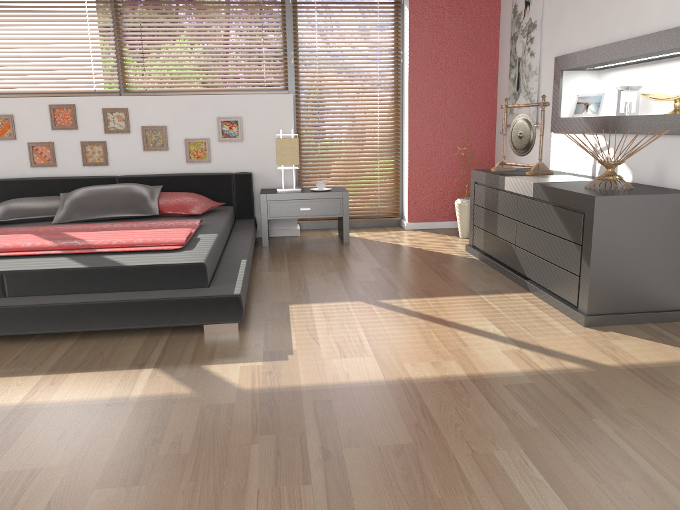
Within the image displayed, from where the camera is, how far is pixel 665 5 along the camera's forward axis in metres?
2.95

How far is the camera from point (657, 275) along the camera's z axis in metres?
2.74

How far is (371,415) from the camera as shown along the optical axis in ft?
6.38

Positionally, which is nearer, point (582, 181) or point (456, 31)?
point (582, 181)

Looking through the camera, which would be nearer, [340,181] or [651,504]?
[651,504]

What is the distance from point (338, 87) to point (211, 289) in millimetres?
2984

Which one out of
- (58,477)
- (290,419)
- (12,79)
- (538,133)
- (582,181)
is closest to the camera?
(58,477)

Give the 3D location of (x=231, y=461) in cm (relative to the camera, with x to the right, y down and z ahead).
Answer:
(-31, 59, 169)

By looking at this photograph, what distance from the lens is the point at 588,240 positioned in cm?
270

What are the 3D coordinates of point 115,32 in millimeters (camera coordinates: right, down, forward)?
(-1879, -1867, 4936)

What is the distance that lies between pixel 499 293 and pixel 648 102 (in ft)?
4.86

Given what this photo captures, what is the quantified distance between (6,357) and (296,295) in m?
1.45

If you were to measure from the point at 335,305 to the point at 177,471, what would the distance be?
5.23 feet

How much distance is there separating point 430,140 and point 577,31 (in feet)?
5.39

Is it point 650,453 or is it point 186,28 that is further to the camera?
point 186,28

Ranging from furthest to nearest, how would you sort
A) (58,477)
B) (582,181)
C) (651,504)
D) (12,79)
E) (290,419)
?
(12,79), (582,181), (290,419), (58,477), (651,504)

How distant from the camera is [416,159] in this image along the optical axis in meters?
5.23

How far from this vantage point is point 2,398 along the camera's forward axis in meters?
2.11

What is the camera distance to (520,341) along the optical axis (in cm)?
257

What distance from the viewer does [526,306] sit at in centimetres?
306

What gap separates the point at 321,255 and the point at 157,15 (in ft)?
8.21

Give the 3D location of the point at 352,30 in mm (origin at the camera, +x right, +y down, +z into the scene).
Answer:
(112, -1946, 5097)

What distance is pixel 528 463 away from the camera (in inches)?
65.0
